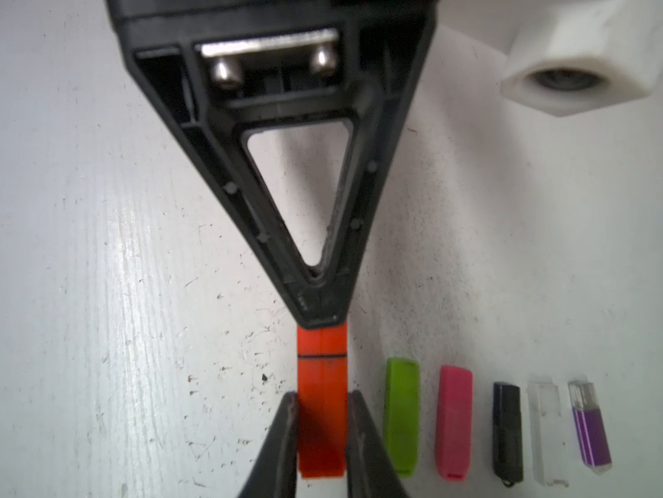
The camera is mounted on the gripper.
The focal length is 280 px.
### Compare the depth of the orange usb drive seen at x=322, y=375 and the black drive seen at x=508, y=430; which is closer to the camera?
The orange usb drive.

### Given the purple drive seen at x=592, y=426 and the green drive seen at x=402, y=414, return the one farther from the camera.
Farther: the purple drive

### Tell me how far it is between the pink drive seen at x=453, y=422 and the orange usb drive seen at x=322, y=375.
approx 12.4cm

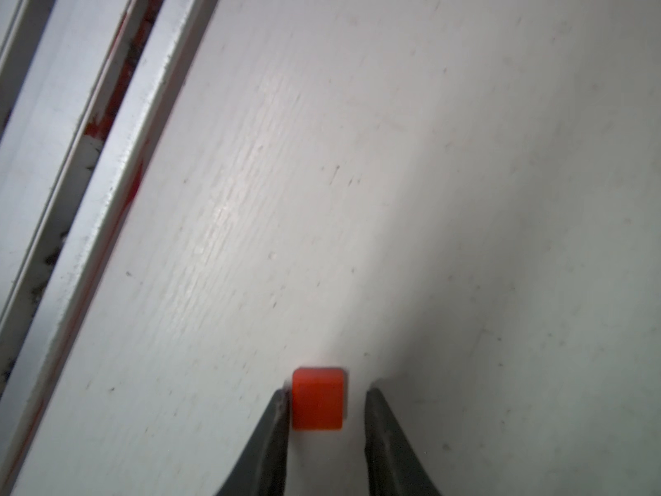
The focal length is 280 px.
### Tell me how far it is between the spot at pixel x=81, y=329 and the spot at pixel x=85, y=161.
approx 5.3cm

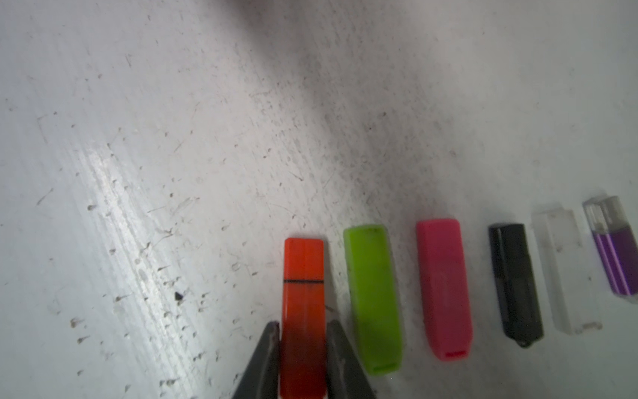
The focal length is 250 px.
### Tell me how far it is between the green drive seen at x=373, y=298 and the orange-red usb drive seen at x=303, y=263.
approx 3.4cm

